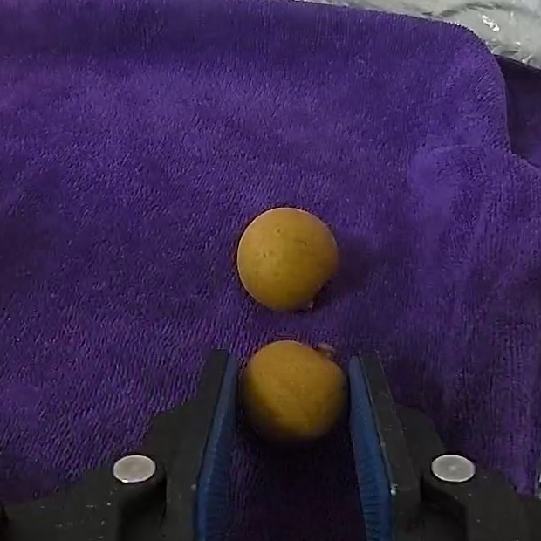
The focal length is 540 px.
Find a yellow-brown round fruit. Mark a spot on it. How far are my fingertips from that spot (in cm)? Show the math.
Where the fingertips would meet: pixel (296, 378), depth ≈ 12.9 cm
Yellow-brown round fruit: pixel (289, 256), depth ≈ 13.6 cm
Forward = object depth - fingertip depth = 13.6 - 12.9 = 0.7 cm
Right of the fingertips ≈ -0.2 cm
Down from the fingertips ≈ -3.0 cm
Total distance = √(forward² + right² + down²) = √(0.7² + (-0.2)² + (-3.0)²) = 3.1 cm
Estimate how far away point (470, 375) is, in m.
0.108
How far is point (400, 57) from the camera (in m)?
0.200
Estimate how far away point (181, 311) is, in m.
0.147
